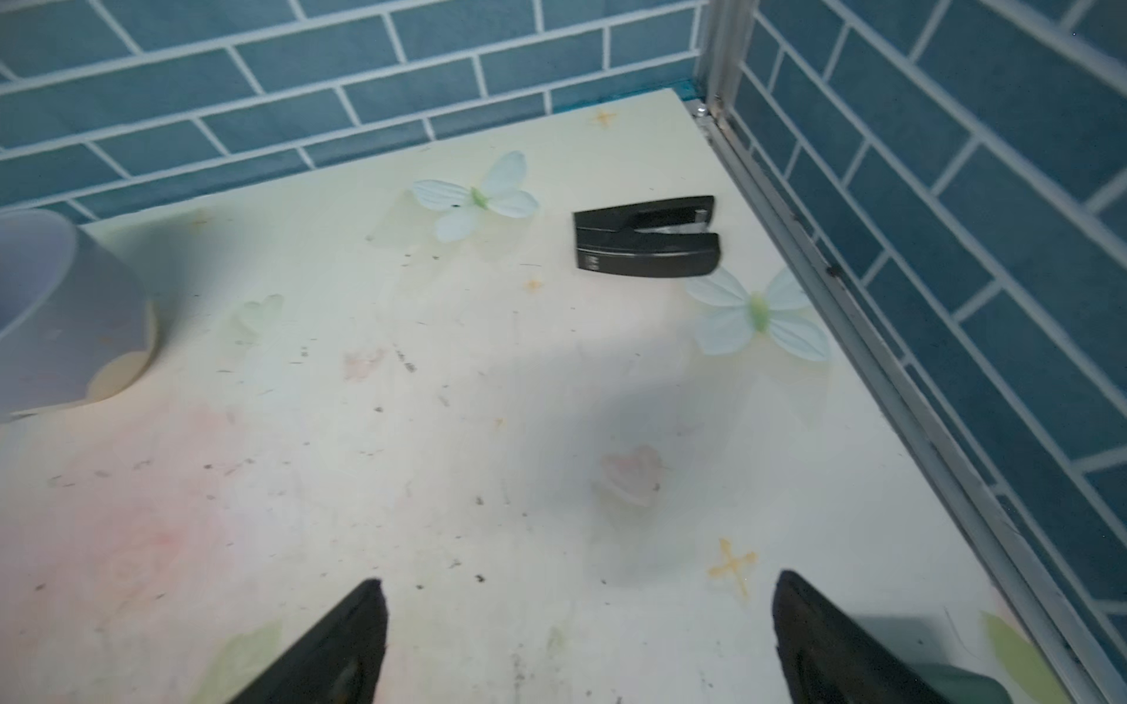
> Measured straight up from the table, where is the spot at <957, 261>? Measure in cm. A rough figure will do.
3 cm
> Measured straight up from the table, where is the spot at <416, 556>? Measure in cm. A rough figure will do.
0 cm
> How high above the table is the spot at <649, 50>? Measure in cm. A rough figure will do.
2 cm
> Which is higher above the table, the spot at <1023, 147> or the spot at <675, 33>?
the spot at <1023, 147>
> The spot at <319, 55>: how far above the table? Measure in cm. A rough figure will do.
7 cm
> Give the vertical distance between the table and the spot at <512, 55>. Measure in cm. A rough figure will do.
4 cm
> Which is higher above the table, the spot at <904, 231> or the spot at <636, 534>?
the spot at <904, 231>
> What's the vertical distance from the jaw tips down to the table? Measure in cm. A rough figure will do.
13 cm
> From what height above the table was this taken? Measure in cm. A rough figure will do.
23 cm
